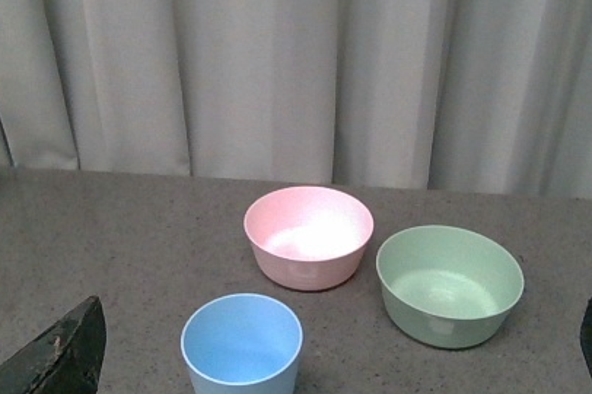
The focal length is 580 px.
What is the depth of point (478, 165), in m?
0.697
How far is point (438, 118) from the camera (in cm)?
67.8
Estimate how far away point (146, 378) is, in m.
0.442
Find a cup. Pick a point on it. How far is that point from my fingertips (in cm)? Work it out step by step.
Where the fingertips would meet: pixel (329, 312), depth ≈ 10.0 cm
Cup: pixel (242, 342), depth ≈ 41.1 cm
Forward = object depth − fingertip depth = 41.1 − 10.0 = 31.1 cm
Right of the fingertips ≈ -3.7 cm
Down from the fingertips ≈ 9.1 cm
Total distance = √(forward² + right² + down²) = √(31.1² + (-3.7)² + 9.1²) = 32.6 cm
